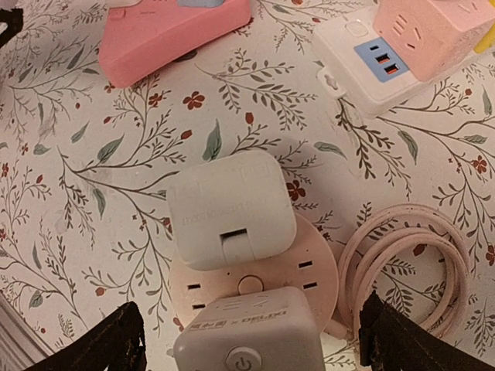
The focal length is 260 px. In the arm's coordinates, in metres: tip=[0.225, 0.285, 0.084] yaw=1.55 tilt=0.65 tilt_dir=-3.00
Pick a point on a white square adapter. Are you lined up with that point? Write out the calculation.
White square adapter: at (265, 330)
Going straight down, the gripper lands at: (252, 318)
Gap right in the picture ≈ 0.006 m
Gap up in the picture ≈ 0.000 m
Picture right, in the arm's axes = (cos(yaw), sin(yaw)) = (cos(1.55), sin(1.55)) = (0.021, 1.000)
Picture up, in the arm's axes = (-sin(yaw), cos(yaw)) = (-1.000, 0.021)
Move = gap right × picture right + gap up × picture up = 0.006 × (0.021, 1.000) + 0.000 × (-1.000, 0.021) = (0.000, 0.006) m
Target = tip + move = (0.225, 0.285) + (0.000, 0.006) = (0.225, 0.291) m
Length of the move = √(0.000² + 0.006²) = 0.006 m
Lined up (within 0.02 m)? 0.006 < 0.02, so yes
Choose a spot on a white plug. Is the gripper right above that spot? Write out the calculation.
White plug: at (233, 216)
Going straight down, the gripper lands at: (252, 318)
Gap right in the picture ≈ -0.012 m
Gap up in the picture ≈ 0.044 m
Picture right, in the arm's axes = (cos(yaw), sin(yaw)) = (cos(1.55), sin(1.55)) = (0.021, 1.000)
Picture up, in the arm's axes = (-sin(yaw), cos(yaw)) = (-1.000, 0.021)
Move = gap right × picture right + gap up × picture up = -0.012 × (0.021, 1.000) + 0.044 × (-1.000, 0.021) = (-0.044, -0.011) m
Target = tip + move = (0.225, 0.285) + (-0.044, -0.011) = (0.181, 0.274) m
Length of the move = √((-0.044)² + (-0.011)²) = 0.045 m
Lined up (within 0.02 m)? 0.045 ≥ 0.02, so no
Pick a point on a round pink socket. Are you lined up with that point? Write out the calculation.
Round pink socket: at (305, 267)
Going straight down, the gripper lands at: (252, 318)
Gap right in the picture ≈ 0.024 m
Gap up in the picture ≈ 0.014 m
Picture right, in the arm's axes = (cos(yaw), sin(yaw)) = (cos(1.55), sin(1.55)) = (0.021, 1.000)
Picture up, in the arm's axes = (-sin(yaw), cos(yaw)) = (-1.000, 0.021)
Move = gap right × picture right + gap up × picture up = 0.024 × (0.021, 1.000) + 0.014 × (-1.000, 0.021) = (-0.013, 0.024) m
Target = tip + move = (0.225, 0.285) + (-0.013, 0.024) = (0.212, 0.309) m
Length of the move = √((-0.013)² + 0.024²) = 0.027 m
Lined up (within 0.02 m)? 0.027 ≥ 0.02, so no
